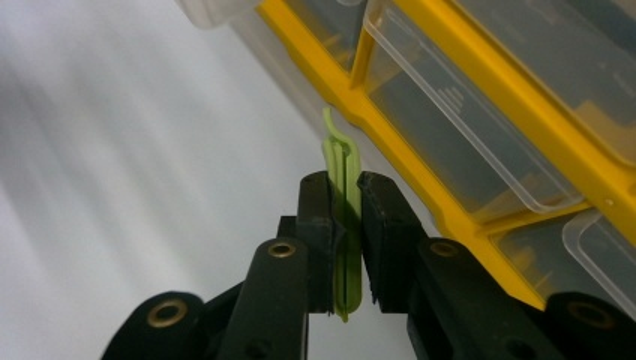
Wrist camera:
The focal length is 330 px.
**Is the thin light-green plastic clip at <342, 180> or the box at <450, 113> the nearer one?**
The thin light-green plastic clip

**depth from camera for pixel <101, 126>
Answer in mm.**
About 232 millimeters

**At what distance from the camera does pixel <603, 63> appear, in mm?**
About 92 millimeters

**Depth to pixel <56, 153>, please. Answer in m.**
About 0.224 meters

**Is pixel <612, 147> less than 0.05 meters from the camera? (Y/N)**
N

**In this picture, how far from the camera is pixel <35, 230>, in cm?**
About 20.8 centimeters

